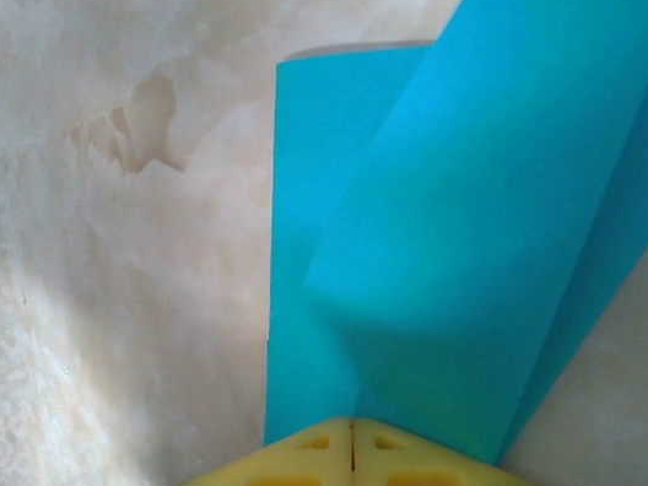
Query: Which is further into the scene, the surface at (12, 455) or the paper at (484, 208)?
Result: The surface at (12, 455)
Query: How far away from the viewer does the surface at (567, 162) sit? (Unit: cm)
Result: 6.0 cm
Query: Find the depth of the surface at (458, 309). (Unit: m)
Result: 0.073 m
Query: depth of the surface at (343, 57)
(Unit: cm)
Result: 8.6 cm
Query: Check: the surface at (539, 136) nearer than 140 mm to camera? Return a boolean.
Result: True
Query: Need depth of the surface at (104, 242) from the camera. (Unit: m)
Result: 0.171 m
